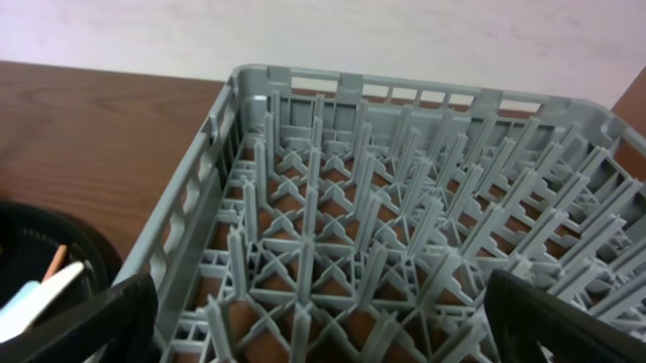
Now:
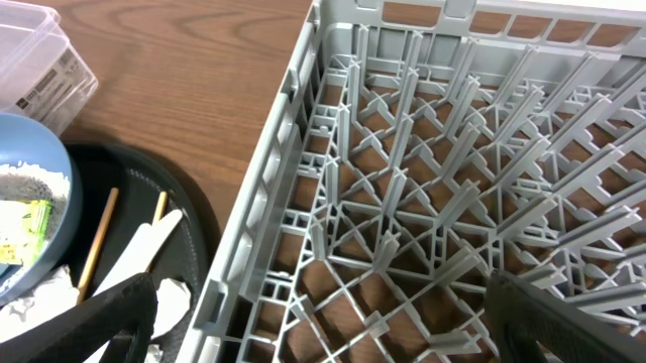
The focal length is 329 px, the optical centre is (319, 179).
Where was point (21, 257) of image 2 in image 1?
out of view
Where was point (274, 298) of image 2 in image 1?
[189, 340]
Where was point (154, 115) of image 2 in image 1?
[62, 177]
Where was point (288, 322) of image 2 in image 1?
[206, 361]
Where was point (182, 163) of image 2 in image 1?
[89, 220]
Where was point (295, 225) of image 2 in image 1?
[214, 264]
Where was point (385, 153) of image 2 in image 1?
[301, 196]
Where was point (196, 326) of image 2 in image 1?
hidden
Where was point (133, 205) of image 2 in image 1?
[19, 264]
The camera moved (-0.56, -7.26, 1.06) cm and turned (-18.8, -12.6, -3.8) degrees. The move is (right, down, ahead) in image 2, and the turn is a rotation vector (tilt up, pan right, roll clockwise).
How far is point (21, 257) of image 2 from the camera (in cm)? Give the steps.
Match in image 1: out of view, so can't triangulate
Depth ~ 27.1 cm
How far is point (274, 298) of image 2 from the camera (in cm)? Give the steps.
Match in image 1: (189, 340)
Lens distortion: small
Corrected for the turn = (189, 340) rotated by (18.8, 12.6, 3.8) degrees = (270, 210)
Shift in y = 210 - 298 = -88 px
Pixels from centre = 210 - 179 = 31 px
Depth = (focal length * move down - pixels from centre * move ahead) / shift = (329 * (-7.26) - 31 * 1.06) / (-88) = (-2388.54 - 32.86) / (-88) = -2421.4 / (-88) = 27.5 cm
